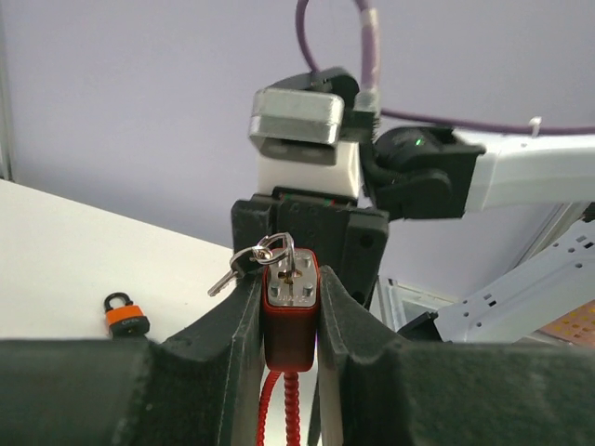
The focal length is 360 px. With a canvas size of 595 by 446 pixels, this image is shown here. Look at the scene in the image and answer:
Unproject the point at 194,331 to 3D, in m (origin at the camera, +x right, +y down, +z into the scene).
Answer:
(-0.024, 0.024, 0.082)

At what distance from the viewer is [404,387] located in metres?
0.035

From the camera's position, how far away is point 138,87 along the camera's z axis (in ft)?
2.014

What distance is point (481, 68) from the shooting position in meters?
0.560

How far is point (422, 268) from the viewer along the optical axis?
75.3 centimetres

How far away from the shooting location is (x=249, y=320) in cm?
9.0

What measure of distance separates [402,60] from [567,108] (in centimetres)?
28.3

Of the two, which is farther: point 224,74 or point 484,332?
point 224,74

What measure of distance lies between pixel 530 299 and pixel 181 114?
1.911ft

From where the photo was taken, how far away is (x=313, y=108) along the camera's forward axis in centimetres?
16.7

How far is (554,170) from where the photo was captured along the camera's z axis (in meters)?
0.280

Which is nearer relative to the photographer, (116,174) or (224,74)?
(224,74)

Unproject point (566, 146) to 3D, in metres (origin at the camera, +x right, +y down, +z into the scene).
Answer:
(0.205, -0.063, 0.274)

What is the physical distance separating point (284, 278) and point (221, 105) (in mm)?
564

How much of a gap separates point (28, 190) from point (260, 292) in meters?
0.735

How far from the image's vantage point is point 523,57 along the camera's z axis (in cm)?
54.8

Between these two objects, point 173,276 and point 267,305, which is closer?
point 267,305
